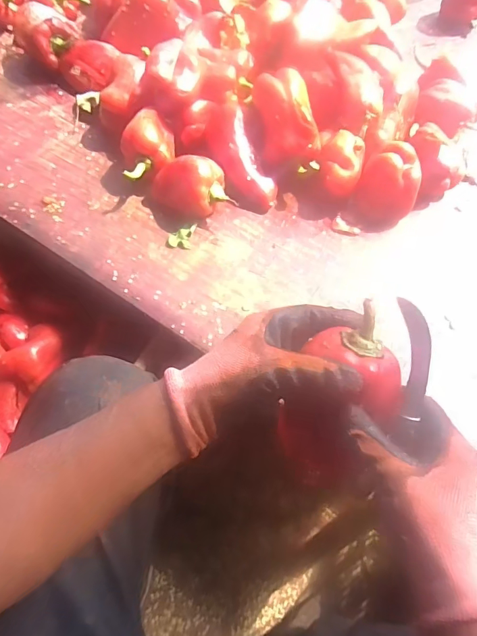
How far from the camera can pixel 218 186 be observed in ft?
1.894

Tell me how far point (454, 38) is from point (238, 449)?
936 millimetres

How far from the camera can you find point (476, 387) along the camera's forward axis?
1.683 ft

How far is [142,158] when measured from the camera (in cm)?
58.7

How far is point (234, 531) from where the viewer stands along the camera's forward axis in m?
0.738

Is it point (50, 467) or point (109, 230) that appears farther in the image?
point (109, 230)

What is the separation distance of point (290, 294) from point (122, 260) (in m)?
0.224

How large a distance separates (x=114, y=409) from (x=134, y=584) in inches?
7.04

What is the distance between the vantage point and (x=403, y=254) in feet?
1.995

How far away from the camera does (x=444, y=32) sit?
0.902m

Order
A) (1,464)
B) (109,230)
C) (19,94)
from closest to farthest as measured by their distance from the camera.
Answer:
1. (1,464)
2. (109,230)
3. (19,94)

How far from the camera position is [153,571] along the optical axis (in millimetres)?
698

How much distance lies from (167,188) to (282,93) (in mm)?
195

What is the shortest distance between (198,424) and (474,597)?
7.89 inches

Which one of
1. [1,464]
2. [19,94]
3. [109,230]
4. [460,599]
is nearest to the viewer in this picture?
[460,599]

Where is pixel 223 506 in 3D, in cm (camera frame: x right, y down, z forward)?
(-2.5, 33.1, 75.0)

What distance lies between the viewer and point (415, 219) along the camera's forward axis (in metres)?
0.638

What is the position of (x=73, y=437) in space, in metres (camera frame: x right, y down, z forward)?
(-0.116, 0.084, 0.301)

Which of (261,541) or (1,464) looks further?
(261,541)

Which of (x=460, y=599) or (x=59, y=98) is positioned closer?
(x=460, y=599)

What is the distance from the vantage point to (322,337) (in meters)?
0.335

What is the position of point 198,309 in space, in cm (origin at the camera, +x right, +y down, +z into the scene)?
(-5.0, -1.1, 53.7)

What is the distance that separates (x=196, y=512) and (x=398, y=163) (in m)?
0.637
